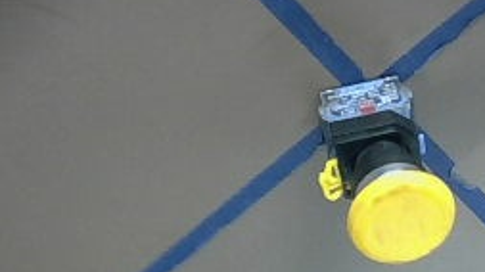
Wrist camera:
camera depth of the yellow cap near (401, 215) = 30.2 cm
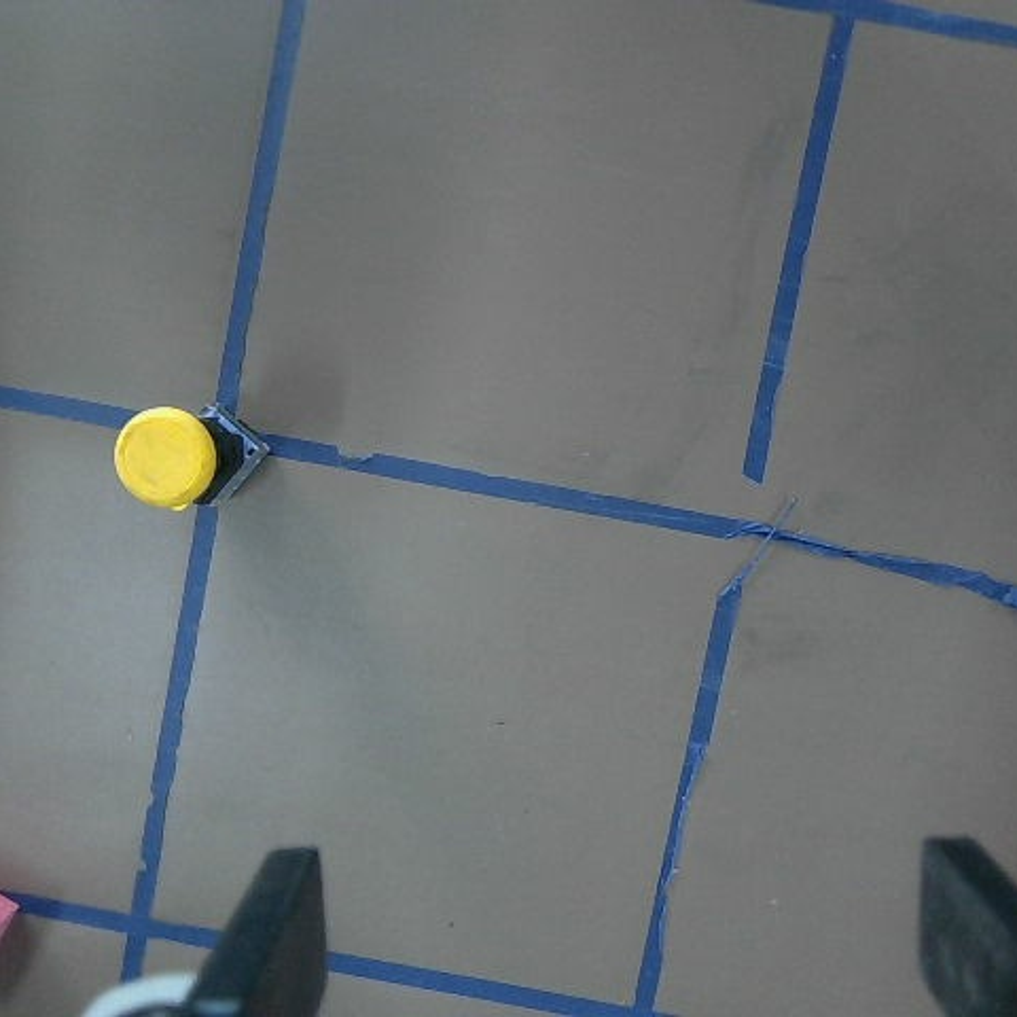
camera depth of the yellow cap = 37.5 cm
